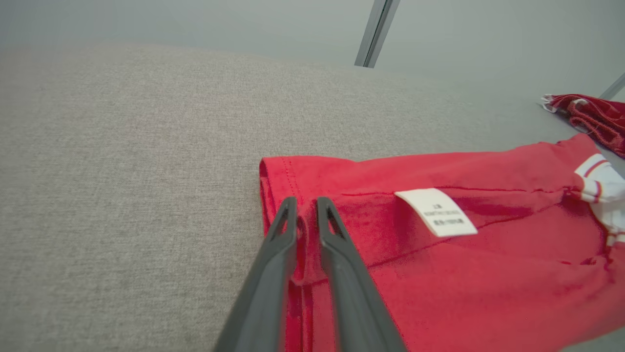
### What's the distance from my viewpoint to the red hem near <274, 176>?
5.9 in.

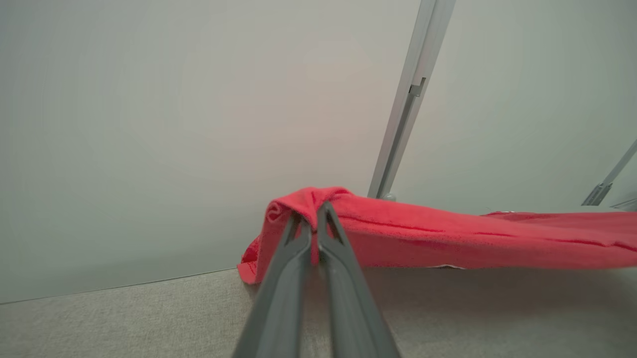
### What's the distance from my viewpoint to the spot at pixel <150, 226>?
16.5 in.

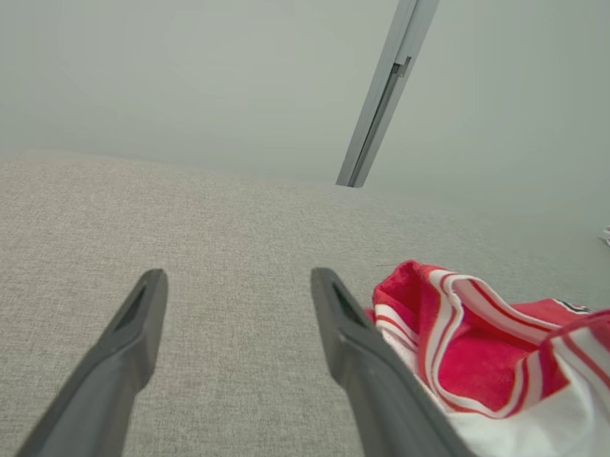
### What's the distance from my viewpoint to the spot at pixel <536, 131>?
32.5 in.

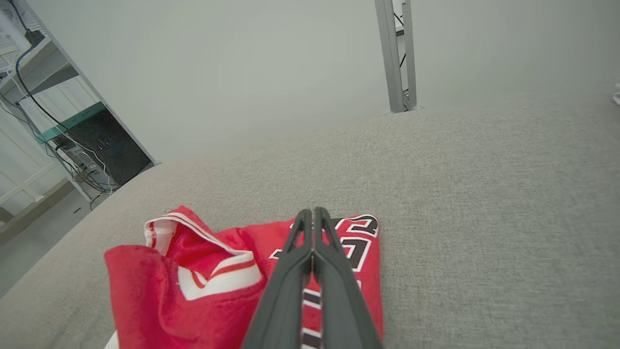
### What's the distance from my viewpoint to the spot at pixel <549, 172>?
7.2 in.

